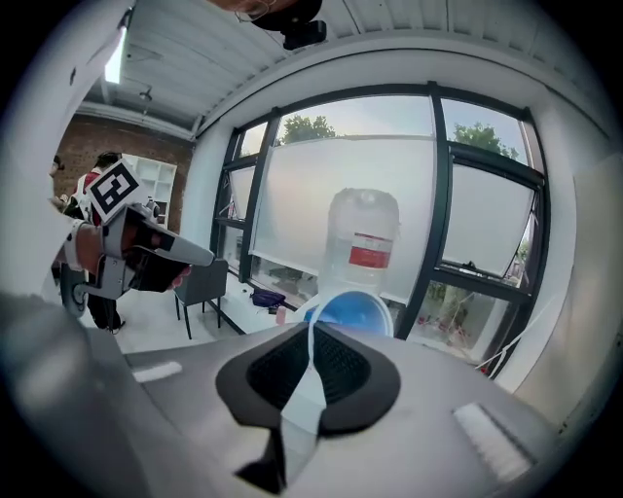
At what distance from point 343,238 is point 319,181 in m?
0.92

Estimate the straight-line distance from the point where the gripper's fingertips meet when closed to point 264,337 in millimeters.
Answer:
34

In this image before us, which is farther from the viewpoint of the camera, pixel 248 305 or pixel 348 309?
pixel 248 305

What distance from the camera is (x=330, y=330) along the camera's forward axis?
8.9 centimetres

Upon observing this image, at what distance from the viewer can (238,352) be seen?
61mm

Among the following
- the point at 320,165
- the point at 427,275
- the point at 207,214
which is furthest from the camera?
the point at 207,214

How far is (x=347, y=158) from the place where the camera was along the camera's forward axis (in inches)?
41.60

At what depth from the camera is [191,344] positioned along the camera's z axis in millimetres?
971

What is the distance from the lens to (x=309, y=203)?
1.26m

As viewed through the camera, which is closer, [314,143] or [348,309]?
[348,309]

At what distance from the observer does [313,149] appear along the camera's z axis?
120.2cm

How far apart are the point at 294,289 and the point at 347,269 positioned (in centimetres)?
107.0

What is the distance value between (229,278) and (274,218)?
95.9 cm

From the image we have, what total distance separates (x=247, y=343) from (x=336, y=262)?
42.9cm

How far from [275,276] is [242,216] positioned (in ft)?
3.02

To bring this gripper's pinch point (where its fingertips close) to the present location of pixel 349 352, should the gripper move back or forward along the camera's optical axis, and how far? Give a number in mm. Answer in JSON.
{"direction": "back", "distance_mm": 38}

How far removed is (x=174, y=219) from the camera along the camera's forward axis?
2242 millimetres

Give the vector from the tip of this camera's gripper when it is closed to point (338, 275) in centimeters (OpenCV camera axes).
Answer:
(9.7, 3.1, 37.2)

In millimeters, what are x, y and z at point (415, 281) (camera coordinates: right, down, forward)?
(678, 203, 834)

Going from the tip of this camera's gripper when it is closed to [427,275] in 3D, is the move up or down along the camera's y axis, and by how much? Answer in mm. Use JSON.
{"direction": "down", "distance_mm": 101}

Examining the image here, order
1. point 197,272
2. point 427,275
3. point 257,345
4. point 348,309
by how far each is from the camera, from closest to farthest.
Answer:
point 257,345 < point 348,309 < point 427,275 < point 197,272

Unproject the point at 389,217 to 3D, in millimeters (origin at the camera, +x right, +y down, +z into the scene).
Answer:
(244, -102, 418)

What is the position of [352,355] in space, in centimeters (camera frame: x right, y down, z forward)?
(2.2, 5.5, 6.6)

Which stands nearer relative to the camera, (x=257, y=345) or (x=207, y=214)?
(x=257, y=345)

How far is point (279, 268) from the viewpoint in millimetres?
1523

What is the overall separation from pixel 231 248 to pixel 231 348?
7.493 ft

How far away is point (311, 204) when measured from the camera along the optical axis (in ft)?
4.08
